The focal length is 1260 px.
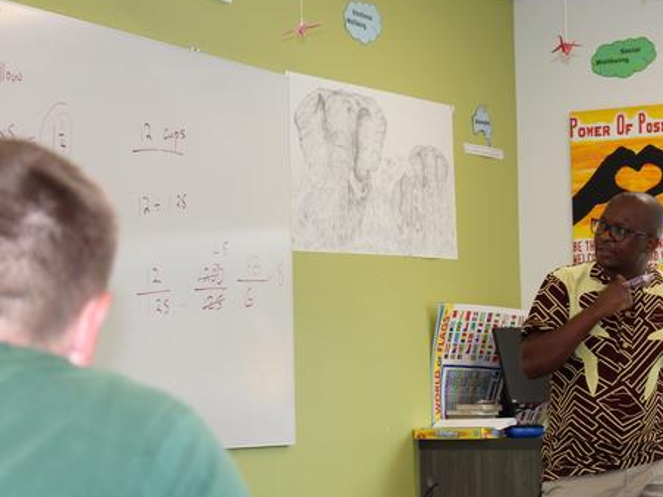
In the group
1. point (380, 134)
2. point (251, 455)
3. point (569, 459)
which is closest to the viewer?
point (569, 459)

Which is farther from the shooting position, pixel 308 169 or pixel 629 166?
pixel 629 166

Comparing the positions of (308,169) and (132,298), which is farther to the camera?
(308,169)

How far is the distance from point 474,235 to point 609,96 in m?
0.88

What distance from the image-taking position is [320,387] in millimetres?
4383

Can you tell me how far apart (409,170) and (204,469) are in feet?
13.2

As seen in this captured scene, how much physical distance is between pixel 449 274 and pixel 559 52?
3.95 ft

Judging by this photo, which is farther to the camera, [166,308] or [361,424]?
[361,424]

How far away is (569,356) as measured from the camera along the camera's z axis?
332 cm

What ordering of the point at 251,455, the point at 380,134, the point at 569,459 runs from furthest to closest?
the point at 380,134 → the point at 251,455 → the point at 569,459

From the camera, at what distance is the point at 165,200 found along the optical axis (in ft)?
12.2

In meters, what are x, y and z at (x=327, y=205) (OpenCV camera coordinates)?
(-0.01, -0.15, 4.47)

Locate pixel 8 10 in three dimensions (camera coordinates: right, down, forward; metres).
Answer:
(-0.84, -0.61, 3.26)

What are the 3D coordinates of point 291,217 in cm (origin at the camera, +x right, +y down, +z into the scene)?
(-14, -10, 427)

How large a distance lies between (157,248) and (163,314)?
0.19 m

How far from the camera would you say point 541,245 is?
5.59 m

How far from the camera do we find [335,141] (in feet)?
14.9

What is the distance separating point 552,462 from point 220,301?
1156mm

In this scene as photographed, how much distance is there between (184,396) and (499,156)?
2317 millimetres

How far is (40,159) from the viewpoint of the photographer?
0.99m

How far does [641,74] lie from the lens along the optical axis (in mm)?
5457

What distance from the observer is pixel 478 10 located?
5494 millimetres

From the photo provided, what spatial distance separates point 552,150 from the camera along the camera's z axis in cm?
559
